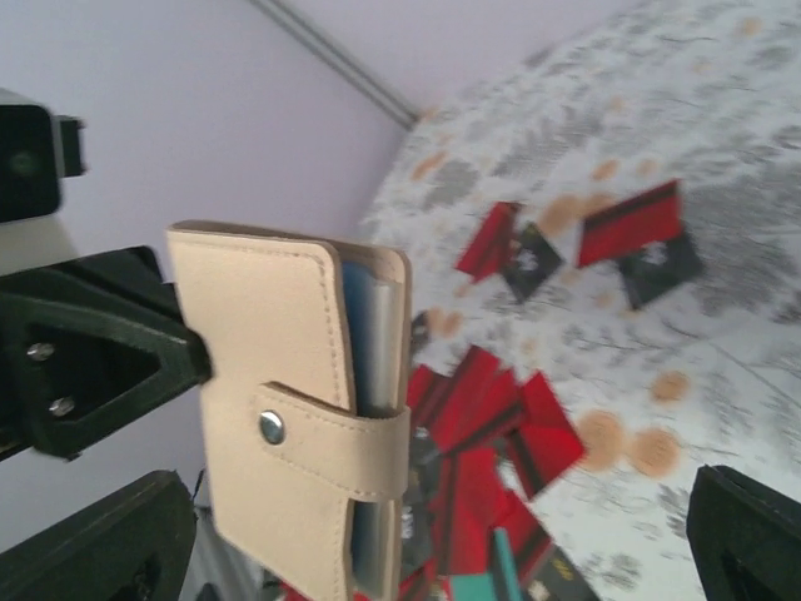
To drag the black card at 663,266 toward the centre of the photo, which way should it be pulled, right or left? Left
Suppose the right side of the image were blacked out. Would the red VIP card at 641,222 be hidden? Yes
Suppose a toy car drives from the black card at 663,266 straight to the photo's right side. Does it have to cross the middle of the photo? No
